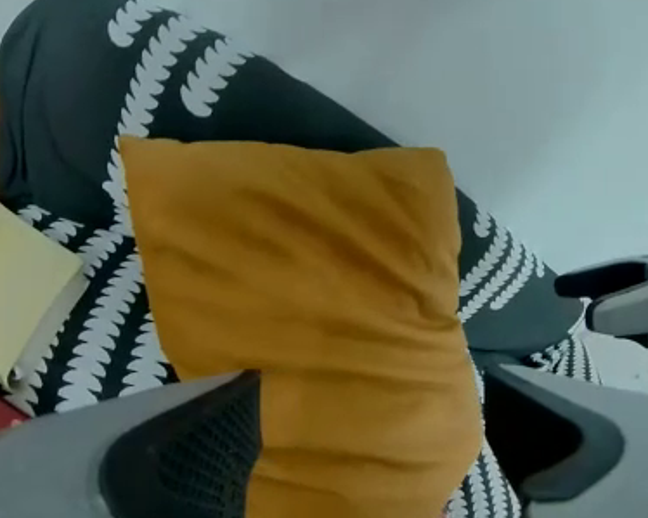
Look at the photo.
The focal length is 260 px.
How much depth separates pixel (x=330, y=411) from pixel (x=368, y=194)?
[1] 3.7 cm
[2] 2.6 cm
1
How much depth separates pixel (x=239, y=399) from pixel (x=456, y=231)?
[1] 10.4 cm
[2] 21.7 cm
2
How much depth separates pixel (x=198, y=362) from pixel (x=456, y=264)?
[1] 20.1 cm
[2] 4.8 cm
[3] 9.8 cm
3
Please compute the straight-line distance between pixel (x=198, y=362) and pixel (x=330, y=411).
[1] 50.1 cm
[2] 23.8 cm
[3] 11.3 cm
3
Can you tell how far pixel (x=295, y=80) is from the camera?
[1] 49.5 cm
[2] 17.2 cm
[3] 29.2 cm
[4] 84.2 cm
3
How far apart are pixel (x=368, y=194) and pixel (x=456, y=264) in real space, point to point?
[1] 26.9 cm
[2] 14.9 cm
2
How far does pixel (x=295, y=80) sit from pixel (x=239, y=399)?
[1] 65.0 cm
[2] 34.2 cm
[3] 18.0 cm
2
